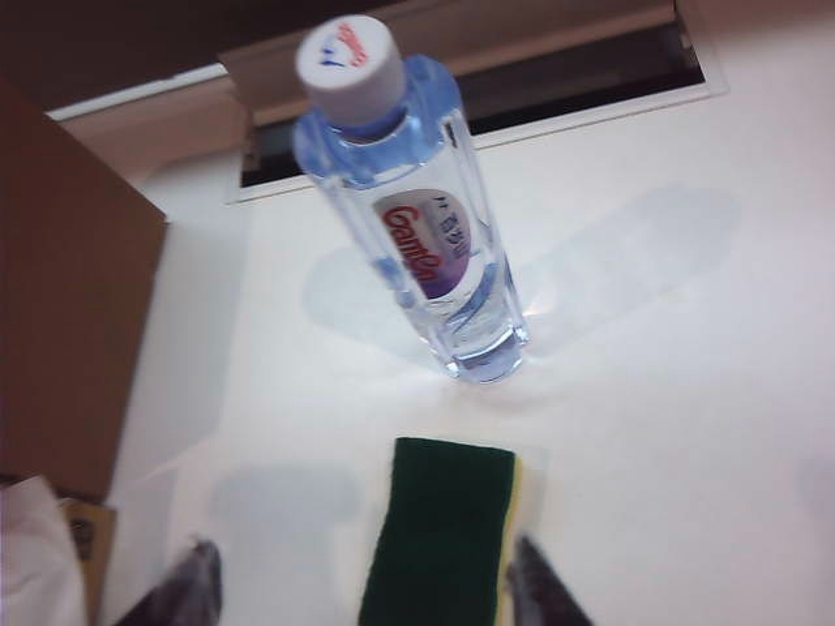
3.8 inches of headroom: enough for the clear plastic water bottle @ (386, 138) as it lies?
no
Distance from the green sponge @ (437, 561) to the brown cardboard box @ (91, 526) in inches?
9.0 inches
